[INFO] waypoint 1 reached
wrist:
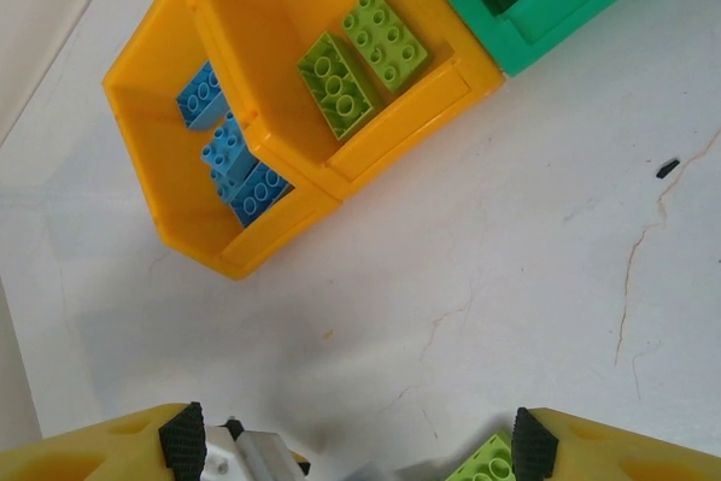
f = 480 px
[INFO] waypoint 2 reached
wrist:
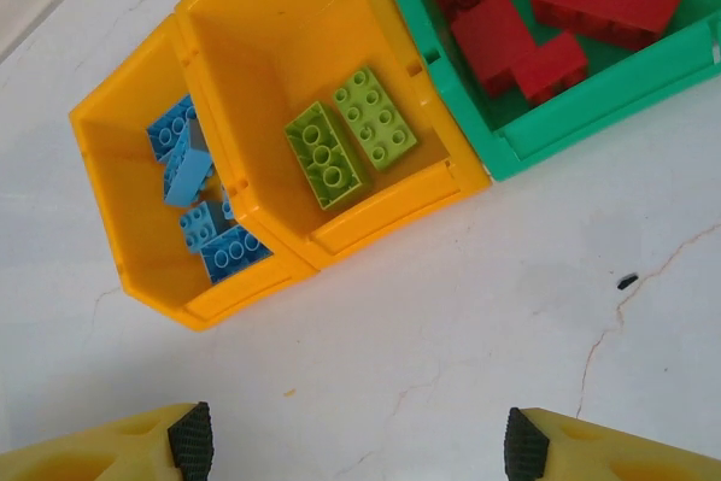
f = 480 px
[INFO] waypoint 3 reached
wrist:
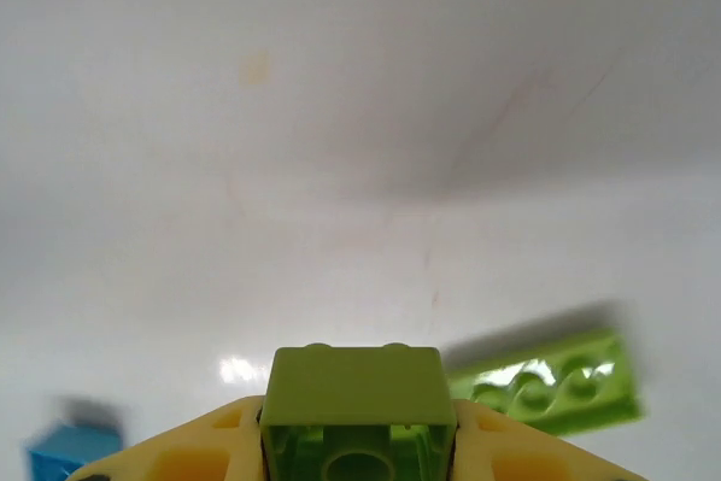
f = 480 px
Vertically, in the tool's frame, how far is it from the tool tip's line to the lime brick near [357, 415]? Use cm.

1.8 up

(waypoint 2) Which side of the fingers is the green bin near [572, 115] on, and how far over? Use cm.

10.1 to the right

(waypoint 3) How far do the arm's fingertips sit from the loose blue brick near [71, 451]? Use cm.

16.9

